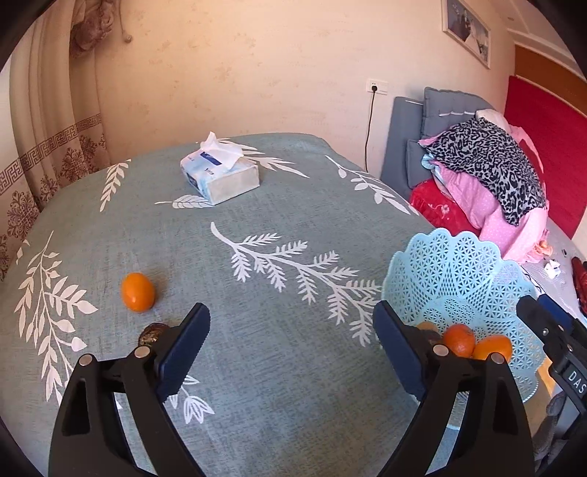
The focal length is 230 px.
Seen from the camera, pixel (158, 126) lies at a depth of 837 mm.
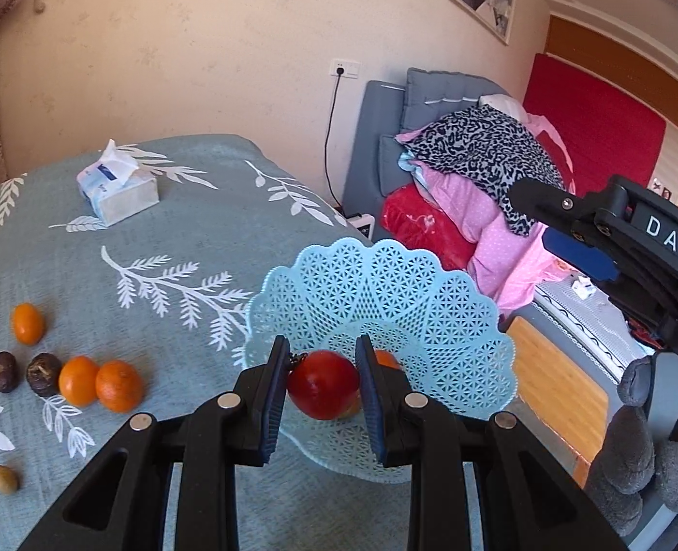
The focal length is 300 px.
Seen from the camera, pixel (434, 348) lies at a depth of 269 mm.
